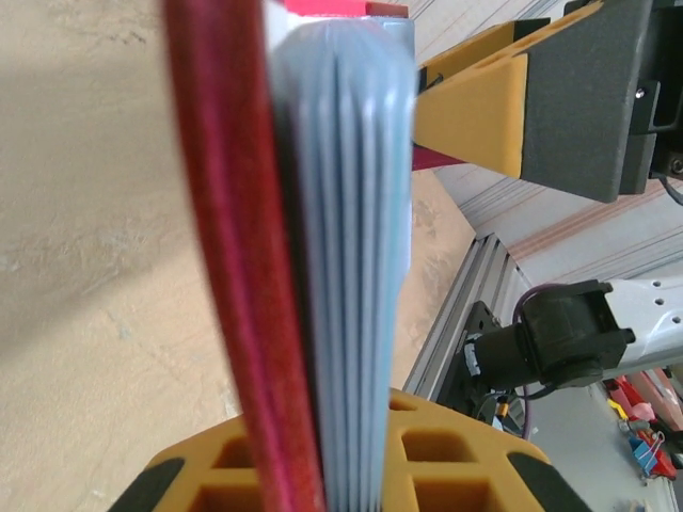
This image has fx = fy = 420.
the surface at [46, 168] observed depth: 24.1 cm.
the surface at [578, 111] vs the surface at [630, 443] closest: The surface at [578, 111].
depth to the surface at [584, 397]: 66.1 cm.
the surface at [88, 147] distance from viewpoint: 26.5 cm.
